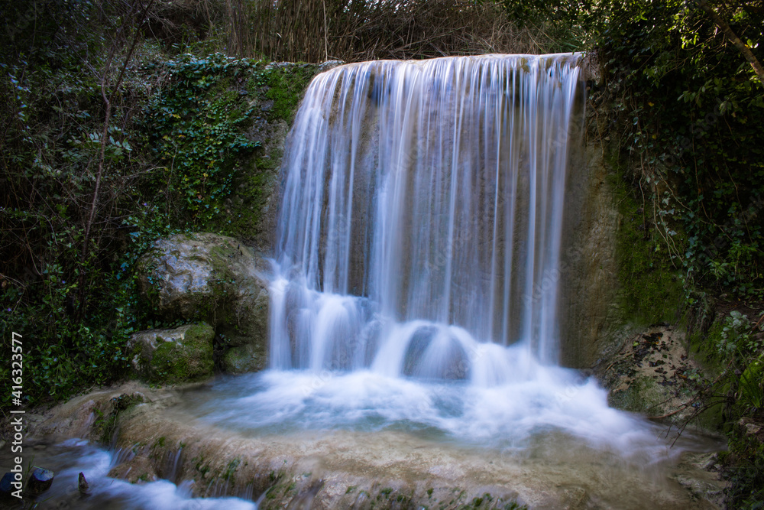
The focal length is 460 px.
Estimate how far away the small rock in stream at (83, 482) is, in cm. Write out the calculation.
Opposite edges: (82, 471), (82, 493)
True size ≈ 16.9 cm
Size in pixels = 493 − 471 = 22 px
Depth = focal length × true size ÷ size in pixels = 460 × 16.9 ÷ 22 = 353.4 cm
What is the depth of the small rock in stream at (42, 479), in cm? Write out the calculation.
Opposite edges: (44, 468), (34, 495)
True size ≈ 21.6 cm
Size in pixels = √((44 − 34)² + (495 − 468)²) = 29 px
Depth = focal length × true size ÷ size in pixels = 460 × 21.6 ÷ 29 = 342.6 cm
